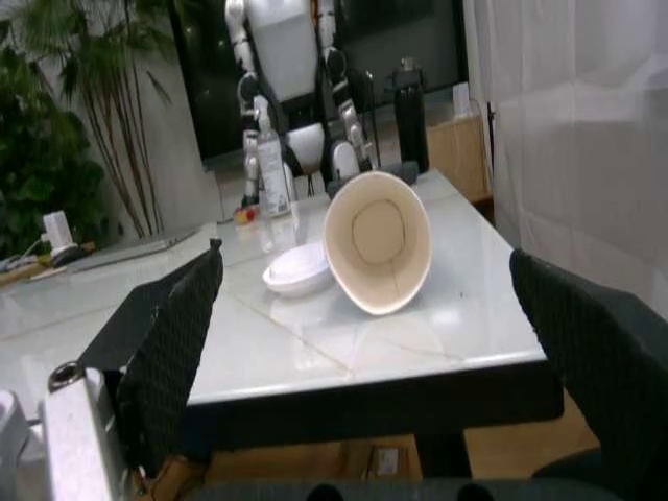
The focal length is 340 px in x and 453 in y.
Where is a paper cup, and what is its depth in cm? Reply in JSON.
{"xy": [379, 195], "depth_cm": 30.1}
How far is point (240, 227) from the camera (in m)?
0.829
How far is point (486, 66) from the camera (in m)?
2.009
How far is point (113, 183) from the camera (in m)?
3.007
